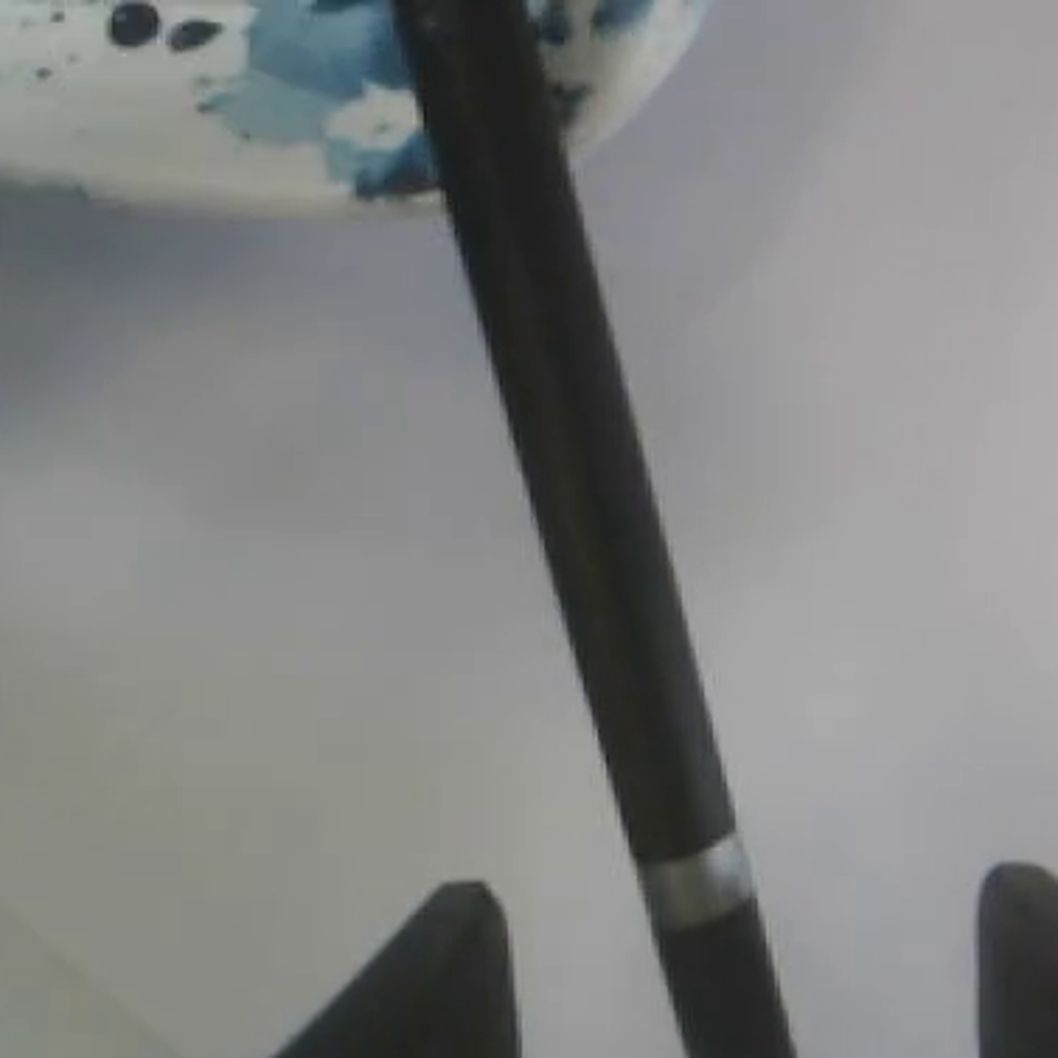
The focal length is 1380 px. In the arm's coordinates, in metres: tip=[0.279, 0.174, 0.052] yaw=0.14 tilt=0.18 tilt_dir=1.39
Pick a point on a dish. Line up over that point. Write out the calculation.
Dish: pixel (237, 105)
Where the gripper would land: (737, 1003)
Offset right in the image ≈ -0.046 m
Offset up in the image ≈ 0.076 m
Image right, in the arm's axes = (cos(yaw), sin(yaw)) = (cos(0.14), sin(0.14)) = (0.990, 0.140)
Image up, in the arm's axes = (-sin(yaw), cos(yaw)) = (-0.140, 0.990)
Move = offset right * image right + offset up * image up = -0.046 * (0.990, 0.140) + 0.076 * (-0.140, 0.990) = (-0.056, 0.069) m
Target = tip + move = (0.279, 0.174) + (-0.056, 0.069) = (0.223, 0.243) m
Distance to move = sqrt((-0.056)^2 + 0.069^2) = 0.089 m
Already lined up (within 0.02 m)? 0.089 >= 0.02, so no
